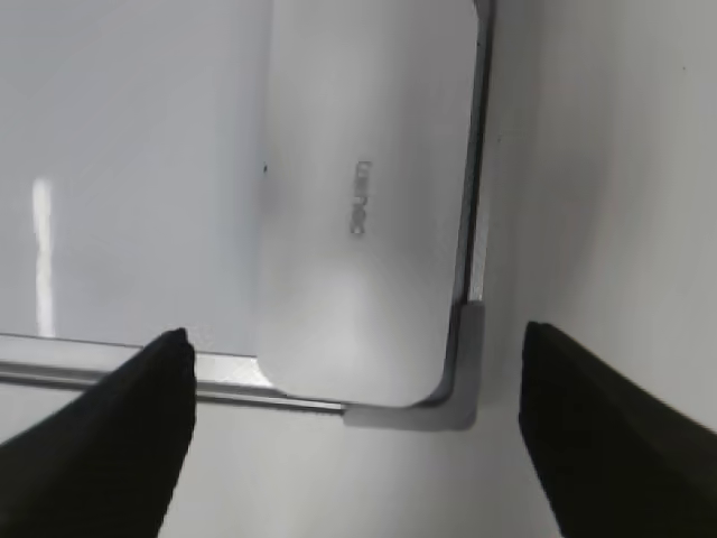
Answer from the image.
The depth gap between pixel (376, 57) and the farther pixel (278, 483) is 48 mm.
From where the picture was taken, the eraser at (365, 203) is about 179 mm away.
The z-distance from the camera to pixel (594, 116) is 200 mm.
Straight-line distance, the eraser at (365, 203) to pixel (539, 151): 71 mm.
